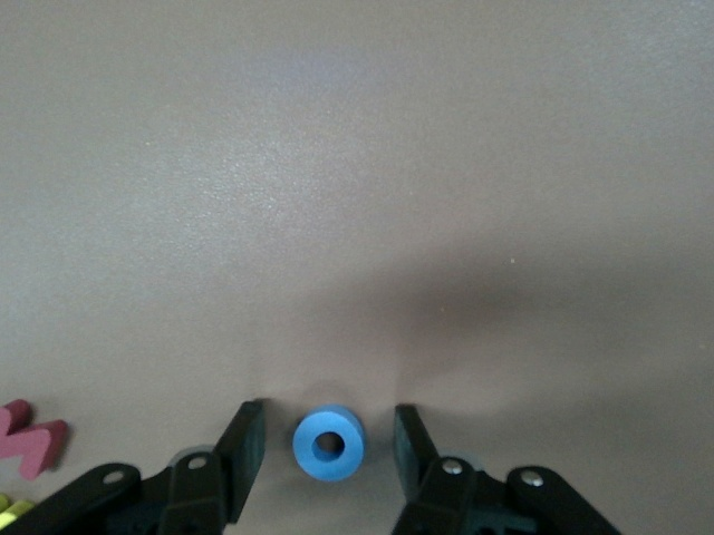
Seen from the camera, of the spot at pixel (199, 496) and the spot at pixel (605, 498) the further one is the spot at pixel (605, 498).
Seen from the camera, of the spot at pixel (115, 496) and the spot at pixel (312, 70) the further one is the spot at pixel (312, 70).
Measured from the camera, the spot at pixel (308, 307) is six inches away.
